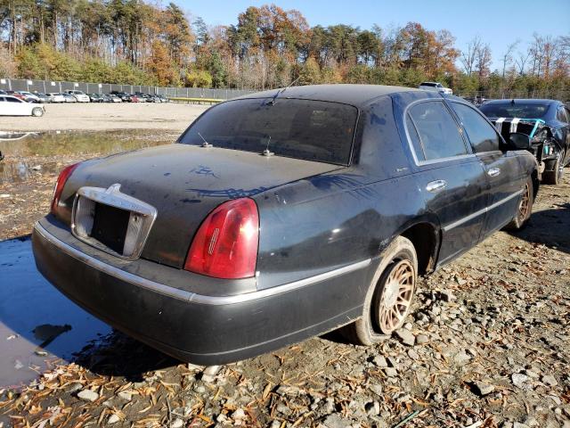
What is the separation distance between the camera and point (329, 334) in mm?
3096

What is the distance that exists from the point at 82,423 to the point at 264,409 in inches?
35.8

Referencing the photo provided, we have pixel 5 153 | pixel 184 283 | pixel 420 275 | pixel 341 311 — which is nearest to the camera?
pixel 184 283

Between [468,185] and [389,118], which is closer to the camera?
[389,118]

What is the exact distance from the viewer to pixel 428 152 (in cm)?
330

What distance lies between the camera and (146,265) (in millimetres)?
2217

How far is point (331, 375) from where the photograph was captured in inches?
104

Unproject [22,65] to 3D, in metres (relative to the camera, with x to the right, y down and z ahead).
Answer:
(-41.62, -23.53, 71.44)

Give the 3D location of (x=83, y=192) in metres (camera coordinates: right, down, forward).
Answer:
(-1.18, -0.13, 2.63)

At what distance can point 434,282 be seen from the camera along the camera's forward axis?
407 centimetres

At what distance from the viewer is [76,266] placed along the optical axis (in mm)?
2453

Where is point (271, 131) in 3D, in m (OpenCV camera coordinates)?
(-0.10, -0.58, 3.15)

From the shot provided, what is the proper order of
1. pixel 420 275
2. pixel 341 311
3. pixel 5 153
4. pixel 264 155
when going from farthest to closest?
pixel 5 153, pixel 420 275, pixel 264 155, pixel 341 311

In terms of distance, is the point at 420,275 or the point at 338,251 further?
the point at 420,275

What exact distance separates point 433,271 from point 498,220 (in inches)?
55.1

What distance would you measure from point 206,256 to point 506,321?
8.03ft

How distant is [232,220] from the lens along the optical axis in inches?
81.5

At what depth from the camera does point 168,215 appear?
7.27 ft

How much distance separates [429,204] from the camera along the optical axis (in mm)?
3047

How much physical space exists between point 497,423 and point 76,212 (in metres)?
2.59

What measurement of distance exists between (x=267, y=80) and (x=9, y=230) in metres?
78.4

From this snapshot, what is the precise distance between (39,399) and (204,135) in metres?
2.06

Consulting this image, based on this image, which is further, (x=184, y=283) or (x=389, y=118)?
(x=389, y=118)
